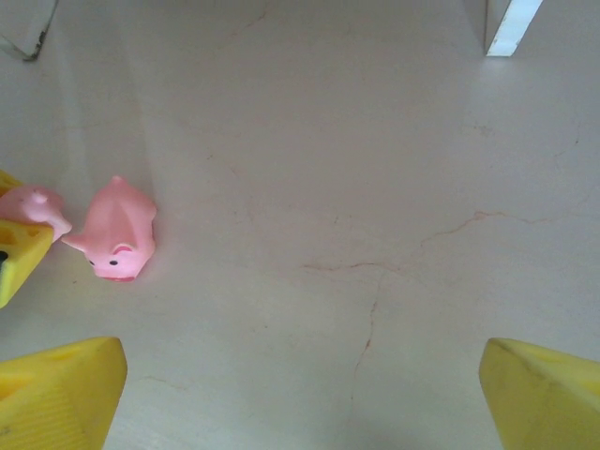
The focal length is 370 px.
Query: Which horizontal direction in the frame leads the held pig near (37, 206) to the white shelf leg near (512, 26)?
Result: right
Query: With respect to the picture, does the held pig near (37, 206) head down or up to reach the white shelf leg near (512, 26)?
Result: up
